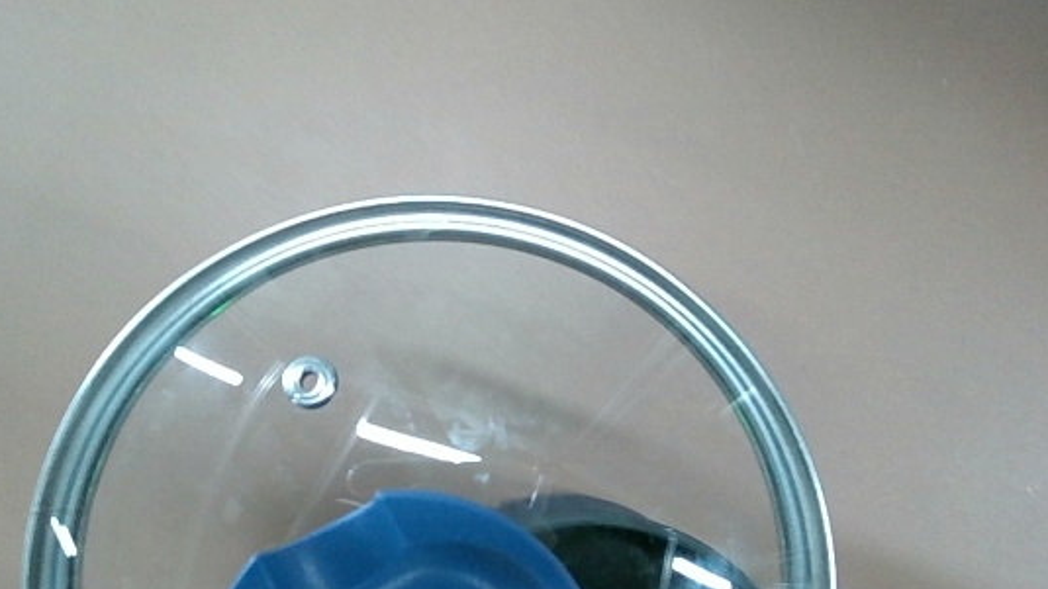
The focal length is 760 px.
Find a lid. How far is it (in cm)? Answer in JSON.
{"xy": [670, 494], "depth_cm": 32.0}
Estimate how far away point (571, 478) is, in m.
0.321
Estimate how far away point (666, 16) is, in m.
0.358
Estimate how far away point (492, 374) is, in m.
0.324
